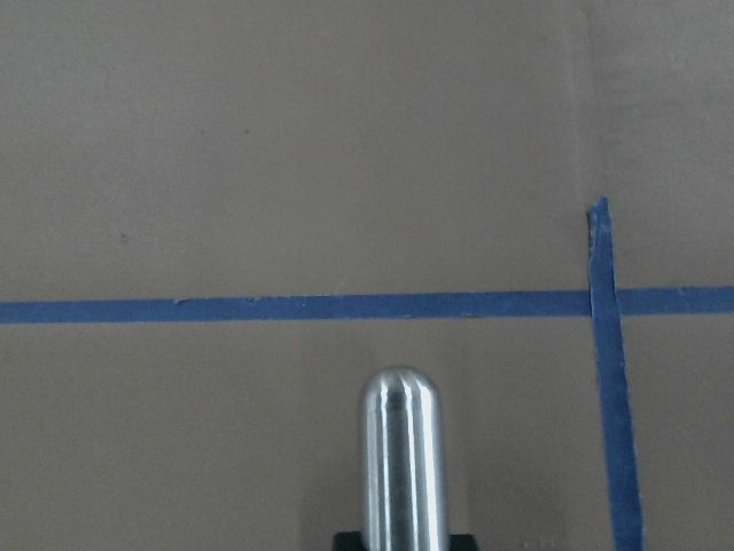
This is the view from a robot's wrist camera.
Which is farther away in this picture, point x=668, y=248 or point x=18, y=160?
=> point x=18, y=160
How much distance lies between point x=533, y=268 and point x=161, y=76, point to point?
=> 0.192 meters
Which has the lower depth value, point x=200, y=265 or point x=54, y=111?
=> point x=200, y=265
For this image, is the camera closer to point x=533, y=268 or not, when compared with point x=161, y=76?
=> yes
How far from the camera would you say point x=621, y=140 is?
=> 0.210 meters
